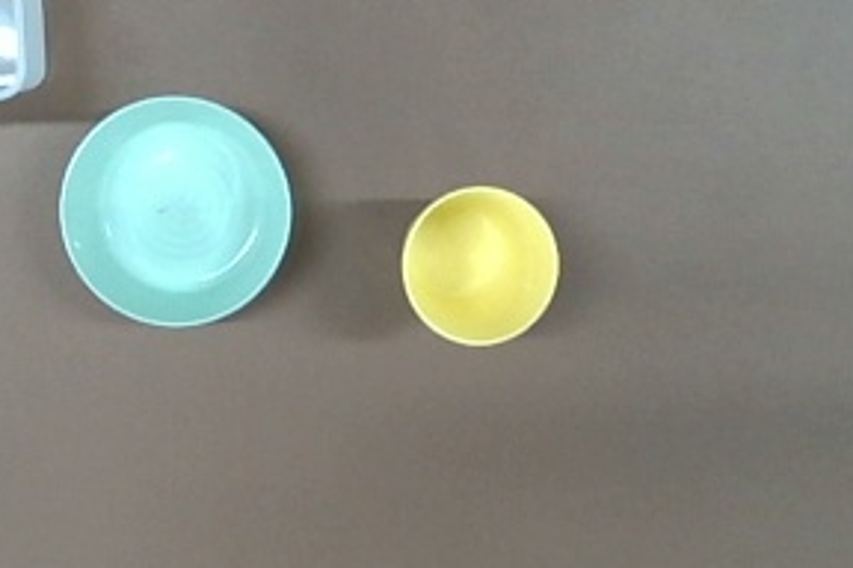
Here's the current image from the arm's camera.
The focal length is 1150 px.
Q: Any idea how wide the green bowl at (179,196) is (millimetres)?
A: 124 mm
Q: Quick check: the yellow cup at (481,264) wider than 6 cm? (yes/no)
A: Yes
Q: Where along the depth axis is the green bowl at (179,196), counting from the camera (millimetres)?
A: 635 mm
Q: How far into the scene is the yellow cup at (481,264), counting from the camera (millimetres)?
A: 616 mm
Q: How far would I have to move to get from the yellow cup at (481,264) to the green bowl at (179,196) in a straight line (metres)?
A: 0.169 m
